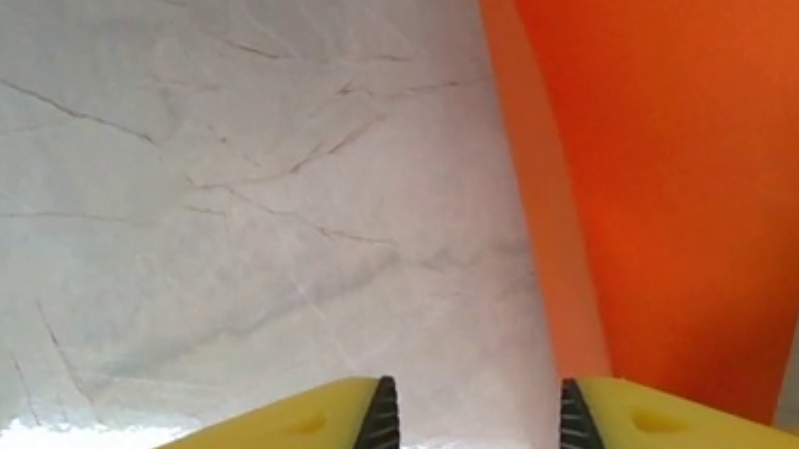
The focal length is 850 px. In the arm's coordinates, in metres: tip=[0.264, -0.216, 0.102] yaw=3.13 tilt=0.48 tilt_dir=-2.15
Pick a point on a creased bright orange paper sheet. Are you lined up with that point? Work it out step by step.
Creased bright orange paper sheet: at (677, 97)
Spot straight below the gripper: (362, 250)
Error right in the picture ≈ 0.068 m
Error up in the picture ≈ 0.031 m
Picture right, in the arm's axes = (cos(yaw), sin(yaw)) = (cos(3.13), sin(3.13)) = (-1.000, 0.012)
Picture up, in the arm's axes = (-sin(yaw), cos(yaw)) = (-0.012, -1.000)
Move = error right × picture right + error up × picture up = 0.068 × (-1.000, 0.012) + 0.031 × (-0.012, -1.000) = (-0.068, -0.030) m
New position = tip + move = (0.264, -0.216) + (-0.068, -0.030) = (0.196, -0.246) m
Distance to move = √((-0.068)² + (-0.030)²) = 0.074 m
Lined up (within 0.02 m)? 0.074 ≥ 0.02, so no
